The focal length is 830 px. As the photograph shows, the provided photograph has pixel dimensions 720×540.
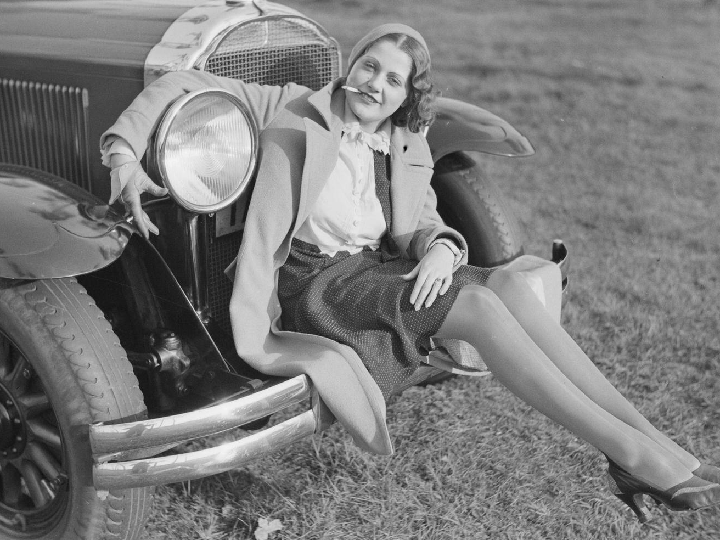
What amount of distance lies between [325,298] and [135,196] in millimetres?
594

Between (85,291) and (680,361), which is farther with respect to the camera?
(680,361)

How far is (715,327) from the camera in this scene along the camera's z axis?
12.1 feet

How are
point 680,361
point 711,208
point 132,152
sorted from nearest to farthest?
point 132,152 < point 680,361 < point 711,208

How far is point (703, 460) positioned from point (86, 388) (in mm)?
1986

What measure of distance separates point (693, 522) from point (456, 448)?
754 mm

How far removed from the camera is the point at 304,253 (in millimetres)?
2402

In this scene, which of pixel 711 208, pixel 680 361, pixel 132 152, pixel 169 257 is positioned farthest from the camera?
pixel 711 208

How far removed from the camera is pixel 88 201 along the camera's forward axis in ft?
7.15

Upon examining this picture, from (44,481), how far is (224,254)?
83 cm

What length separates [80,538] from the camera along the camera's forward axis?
6.83ft

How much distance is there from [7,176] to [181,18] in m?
0.76

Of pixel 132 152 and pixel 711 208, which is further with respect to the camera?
pixel 711 208

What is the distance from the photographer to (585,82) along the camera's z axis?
26.6ft

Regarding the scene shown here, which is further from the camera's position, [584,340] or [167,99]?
[584,340]

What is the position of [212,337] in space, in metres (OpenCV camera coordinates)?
(-0.42, 0.19, 2.37)

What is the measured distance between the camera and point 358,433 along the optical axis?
2.12 meters

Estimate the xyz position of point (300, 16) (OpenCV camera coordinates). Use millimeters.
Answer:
(-193, -823, 2689)

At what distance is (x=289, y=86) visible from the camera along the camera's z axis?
2.48 metres

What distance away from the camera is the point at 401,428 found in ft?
9.49

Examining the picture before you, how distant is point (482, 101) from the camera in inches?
300

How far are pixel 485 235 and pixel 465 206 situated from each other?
127mm

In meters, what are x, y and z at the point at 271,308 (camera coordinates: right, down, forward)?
(-0.25, 0.11, 2.34)
